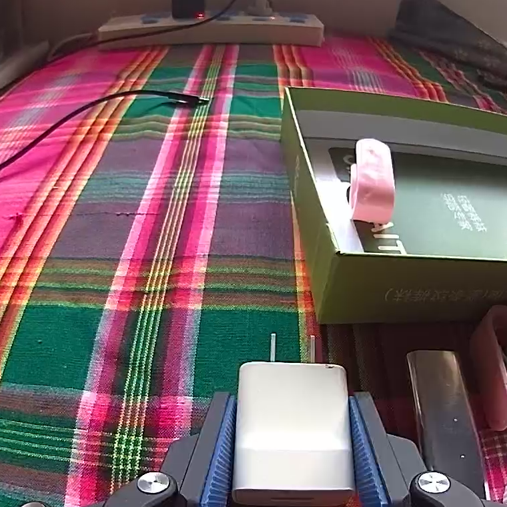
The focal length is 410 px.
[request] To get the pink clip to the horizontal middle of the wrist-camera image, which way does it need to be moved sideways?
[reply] left
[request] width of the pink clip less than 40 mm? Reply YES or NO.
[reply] YES
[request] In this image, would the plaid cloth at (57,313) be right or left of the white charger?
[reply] left
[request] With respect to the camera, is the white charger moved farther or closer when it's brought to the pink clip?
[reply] farther
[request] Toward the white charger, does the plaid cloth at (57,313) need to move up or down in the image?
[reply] down
